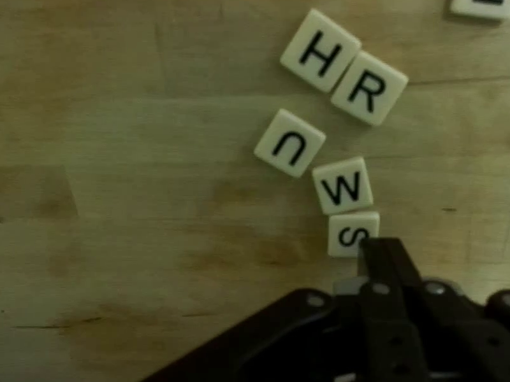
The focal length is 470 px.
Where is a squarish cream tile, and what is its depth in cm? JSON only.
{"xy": [350, 237], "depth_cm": 17.8}
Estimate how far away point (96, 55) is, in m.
0.150
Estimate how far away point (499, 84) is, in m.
0.151
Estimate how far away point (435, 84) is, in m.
0.152
